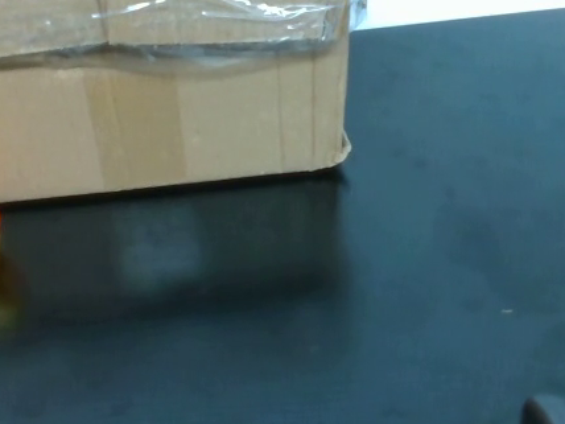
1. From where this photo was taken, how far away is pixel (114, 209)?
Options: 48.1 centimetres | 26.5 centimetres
48.1 centimetres
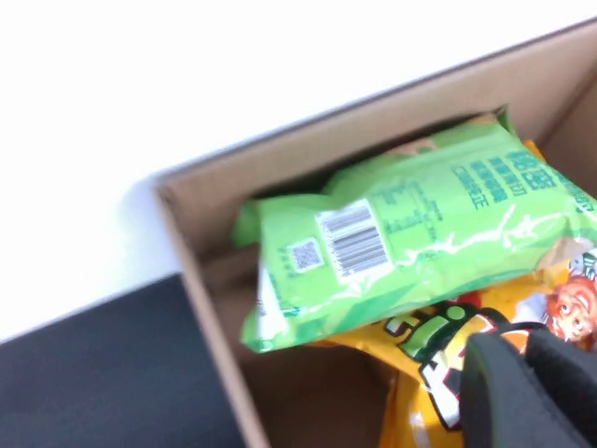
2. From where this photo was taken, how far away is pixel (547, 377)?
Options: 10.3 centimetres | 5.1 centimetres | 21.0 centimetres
10.3 centimetres
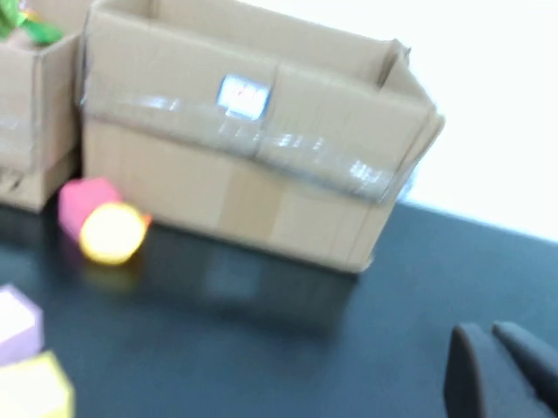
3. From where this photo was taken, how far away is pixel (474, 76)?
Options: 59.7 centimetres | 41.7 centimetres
59.7 centimetres
